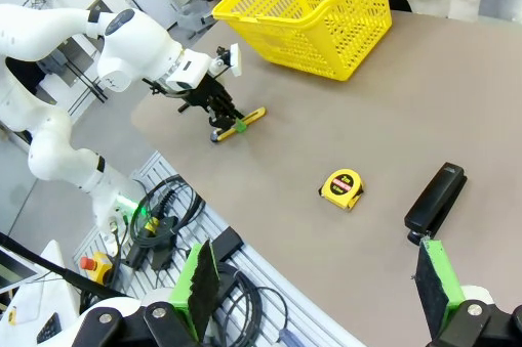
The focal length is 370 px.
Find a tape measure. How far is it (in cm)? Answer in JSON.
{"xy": [343, 188], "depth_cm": 56.6}
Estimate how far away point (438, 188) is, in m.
0.472
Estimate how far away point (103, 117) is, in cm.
359.0
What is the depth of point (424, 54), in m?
0.691
